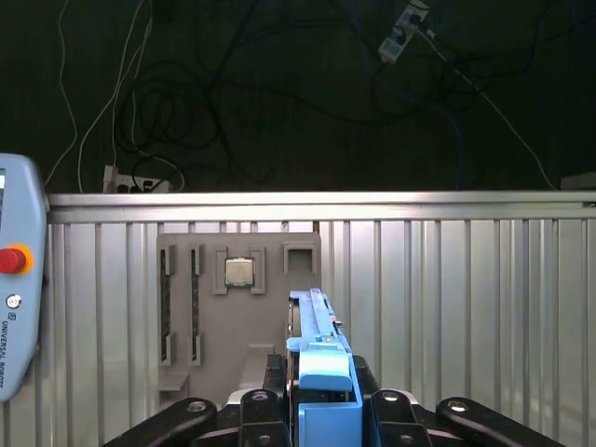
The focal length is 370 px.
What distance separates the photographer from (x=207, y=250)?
454 mm

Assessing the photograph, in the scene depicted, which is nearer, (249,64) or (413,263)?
(413,263)

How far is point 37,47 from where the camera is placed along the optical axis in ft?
4.183

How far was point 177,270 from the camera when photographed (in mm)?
454

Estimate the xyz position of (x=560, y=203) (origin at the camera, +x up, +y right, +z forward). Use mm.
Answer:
(33, 344, 478)

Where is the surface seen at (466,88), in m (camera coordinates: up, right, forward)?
(0.493, 0.594, 1.291)

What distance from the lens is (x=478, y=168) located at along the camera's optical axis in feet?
4.272

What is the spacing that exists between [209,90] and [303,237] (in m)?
0.996

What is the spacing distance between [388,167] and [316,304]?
116.2 cm

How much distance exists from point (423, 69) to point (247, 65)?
0.616 m

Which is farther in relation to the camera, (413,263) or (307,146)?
(307,146)

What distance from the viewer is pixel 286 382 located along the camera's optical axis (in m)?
0.131

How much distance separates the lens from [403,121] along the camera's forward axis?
4.233 ft

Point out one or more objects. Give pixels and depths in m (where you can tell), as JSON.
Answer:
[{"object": "floor", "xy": [279, 93], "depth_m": 1.275}, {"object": "small processor", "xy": [241, 272], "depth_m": 0.448}, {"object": "grey tray", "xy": [210, 345], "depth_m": 0.459}, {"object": "disk", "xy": [317, 340]}, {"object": "ribbed table", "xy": [465, 280], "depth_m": 0.475}]

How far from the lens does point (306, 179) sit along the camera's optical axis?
1285 mm

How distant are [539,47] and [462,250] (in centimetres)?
124.2

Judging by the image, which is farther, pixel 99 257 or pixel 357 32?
pixel 357 32

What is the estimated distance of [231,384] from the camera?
0.462m
